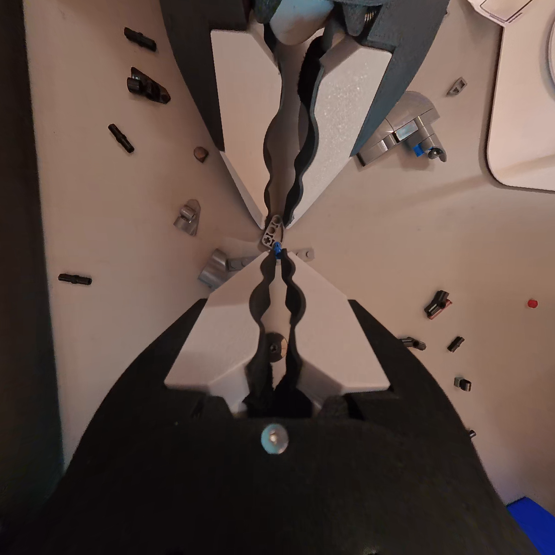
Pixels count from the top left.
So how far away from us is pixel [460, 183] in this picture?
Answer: About 199 millimetres.
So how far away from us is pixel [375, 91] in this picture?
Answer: About 96 millimetres.
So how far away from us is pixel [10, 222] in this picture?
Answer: About 130 millimetres.
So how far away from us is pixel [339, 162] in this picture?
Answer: About 121 millimetres.
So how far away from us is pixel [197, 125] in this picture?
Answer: About 155 millimetres.
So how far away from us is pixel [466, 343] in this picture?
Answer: About 221 millimetres.
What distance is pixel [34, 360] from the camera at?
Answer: About 143 millimetres.
